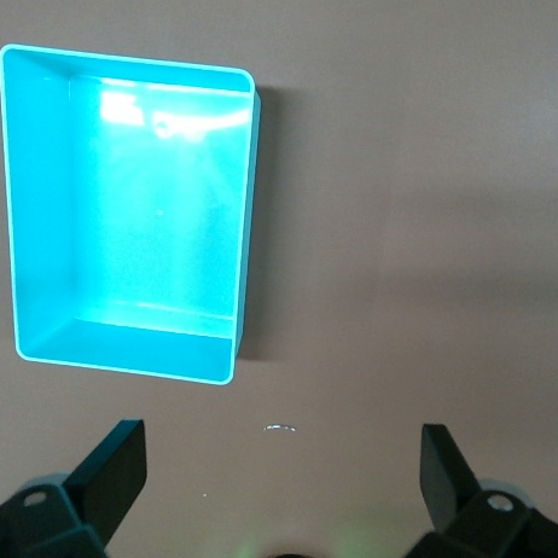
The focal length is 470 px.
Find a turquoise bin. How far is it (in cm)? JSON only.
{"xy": [132, 152], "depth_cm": 54.5}
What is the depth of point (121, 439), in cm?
13.5
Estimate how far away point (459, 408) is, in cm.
61.5
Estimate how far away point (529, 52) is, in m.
0.50
